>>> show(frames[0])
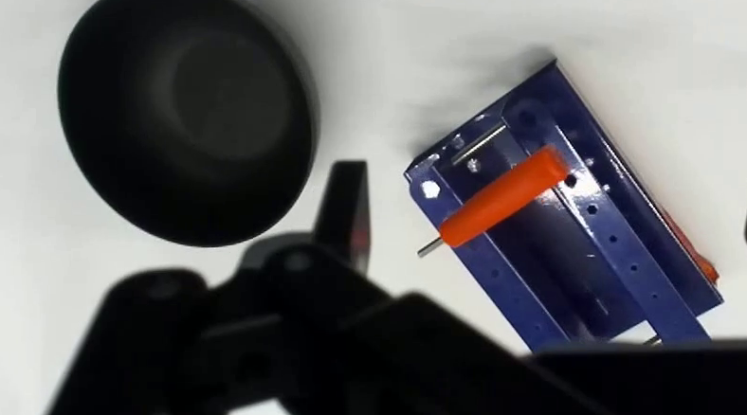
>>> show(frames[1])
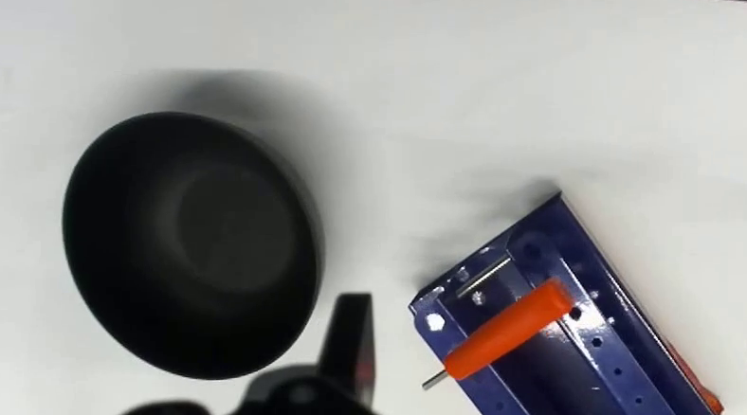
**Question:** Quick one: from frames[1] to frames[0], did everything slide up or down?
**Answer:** up

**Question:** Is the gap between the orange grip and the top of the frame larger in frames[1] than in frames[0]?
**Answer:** yes

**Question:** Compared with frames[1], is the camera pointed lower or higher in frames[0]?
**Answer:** lower

